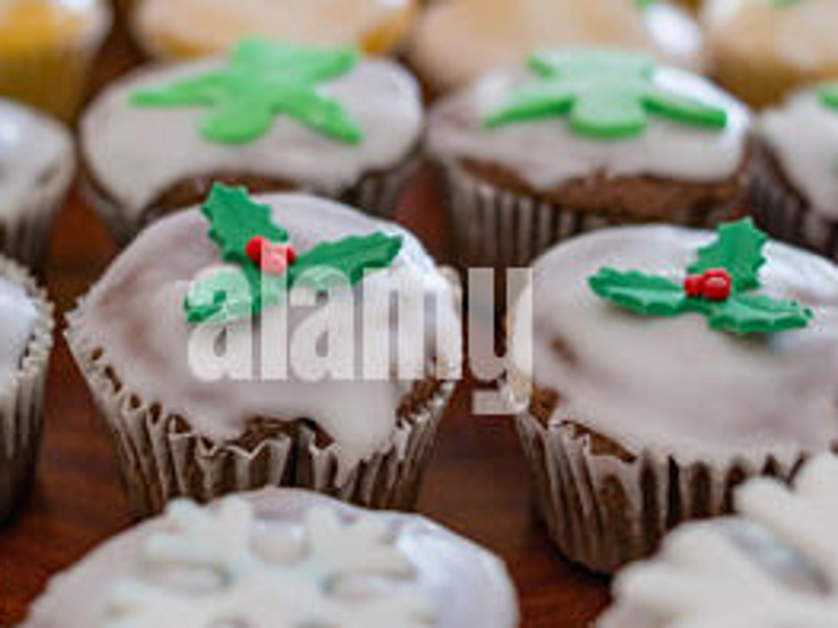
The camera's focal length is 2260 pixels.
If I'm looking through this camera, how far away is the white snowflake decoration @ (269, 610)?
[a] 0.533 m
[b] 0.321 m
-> b
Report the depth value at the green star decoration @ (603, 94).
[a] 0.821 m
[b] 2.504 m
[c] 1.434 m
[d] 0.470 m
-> d
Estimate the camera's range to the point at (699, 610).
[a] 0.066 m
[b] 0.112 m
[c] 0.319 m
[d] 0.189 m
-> c
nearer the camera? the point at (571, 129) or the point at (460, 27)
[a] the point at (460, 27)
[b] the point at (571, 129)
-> b
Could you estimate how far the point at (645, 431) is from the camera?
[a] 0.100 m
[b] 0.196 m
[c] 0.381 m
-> c
